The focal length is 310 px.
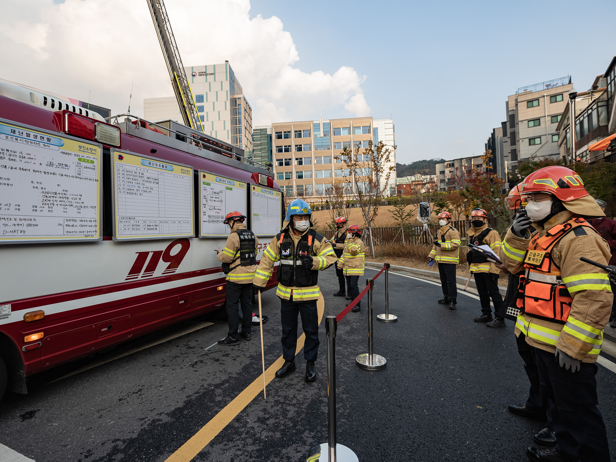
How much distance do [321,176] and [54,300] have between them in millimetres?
60392

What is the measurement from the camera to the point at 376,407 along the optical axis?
2.88 metres

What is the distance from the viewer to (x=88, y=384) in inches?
130

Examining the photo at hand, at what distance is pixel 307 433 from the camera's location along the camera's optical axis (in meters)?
2.51

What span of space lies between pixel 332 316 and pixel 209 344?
2.99m

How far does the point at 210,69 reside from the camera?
6720 centimetres

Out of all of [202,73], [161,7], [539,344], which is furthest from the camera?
[202,73]

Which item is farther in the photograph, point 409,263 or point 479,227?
point 409,263

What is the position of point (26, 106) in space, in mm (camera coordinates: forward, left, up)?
(2796, 2611, 1154)

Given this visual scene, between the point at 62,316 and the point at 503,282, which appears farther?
the point at 503,282

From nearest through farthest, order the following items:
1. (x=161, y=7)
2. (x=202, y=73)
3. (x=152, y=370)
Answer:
(x=152, y=370) → (x=161, y=7) → (x=202, y=73)

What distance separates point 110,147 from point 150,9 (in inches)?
405

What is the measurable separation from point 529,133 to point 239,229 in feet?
168

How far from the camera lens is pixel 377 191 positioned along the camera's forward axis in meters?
16.1

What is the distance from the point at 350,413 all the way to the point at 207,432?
1251 millimetres

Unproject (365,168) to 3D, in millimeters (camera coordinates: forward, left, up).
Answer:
(18321, -3413, 3689)

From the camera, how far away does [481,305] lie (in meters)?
6.05

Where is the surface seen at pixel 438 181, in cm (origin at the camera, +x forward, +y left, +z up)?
(6318, -2639, 995)

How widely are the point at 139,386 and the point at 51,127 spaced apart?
279cm

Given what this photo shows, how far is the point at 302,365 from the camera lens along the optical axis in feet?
12.8

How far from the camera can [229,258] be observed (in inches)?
185

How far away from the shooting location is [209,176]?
492 centimetres

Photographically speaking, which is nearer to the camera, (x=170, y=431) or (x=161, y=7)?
(x=170, y=431)
